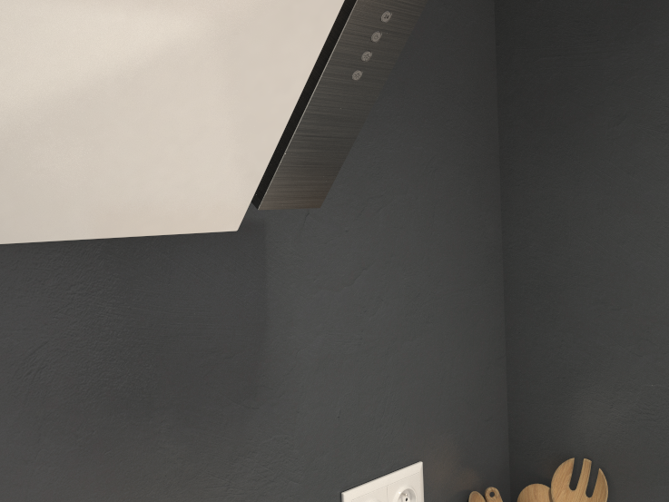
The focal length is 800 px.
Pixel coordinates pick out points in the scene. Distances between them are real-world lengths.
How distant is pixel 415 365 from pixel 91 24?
0.65 m

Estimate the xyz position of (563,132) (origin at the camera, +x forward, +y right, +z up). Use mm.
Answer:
(1100, 317, 163)

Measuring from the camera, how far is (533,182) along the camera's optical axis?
1.14 meters

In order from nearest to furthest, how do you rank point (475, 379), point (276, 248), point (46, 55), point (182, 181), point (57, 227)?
point (46, 55) → point (57, 227) → point (182, 181) → point (276, 248) → point (475, 379)

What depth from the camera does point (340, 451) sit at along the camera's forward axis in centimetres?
95

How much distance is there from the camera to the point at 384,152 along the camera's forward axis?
3.28ft

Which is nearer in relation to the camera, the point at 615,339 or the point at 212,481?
the point at 212,481

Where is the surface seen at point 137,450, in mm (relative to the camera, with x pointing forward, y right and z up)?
(761, -183, -186)

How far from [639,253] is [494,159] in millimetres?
254

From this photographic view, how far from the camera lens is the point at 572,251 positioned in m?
1.10

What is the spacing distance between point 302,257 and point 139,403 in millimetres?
246

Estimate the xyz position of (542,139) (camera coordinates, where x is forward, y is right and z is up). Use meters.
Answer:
(1.12, 0.29, 0.16)

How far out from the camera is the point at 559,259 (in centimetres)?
112

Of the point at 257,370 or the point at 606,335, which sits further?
the point at 606,335

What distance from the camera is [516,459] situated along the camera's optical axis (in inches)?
46.8

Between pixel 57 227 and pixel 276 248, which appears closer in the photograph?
pixel 57 227

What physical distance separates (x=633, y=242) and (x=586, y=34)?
0.29m

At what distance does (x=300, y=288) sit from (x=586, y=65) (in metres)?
0.50

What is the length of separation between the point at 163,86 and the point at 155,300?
250 millimetres

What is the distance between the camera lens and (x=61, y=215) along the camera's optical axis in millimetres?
618

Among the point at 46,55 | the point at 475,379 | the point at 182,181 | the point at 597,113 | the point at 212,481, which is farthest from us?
the point at 475,379

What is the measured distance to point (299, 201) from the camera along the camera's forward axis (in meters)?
0.78

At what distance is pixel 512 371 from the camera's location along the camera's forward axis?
46.6 inches
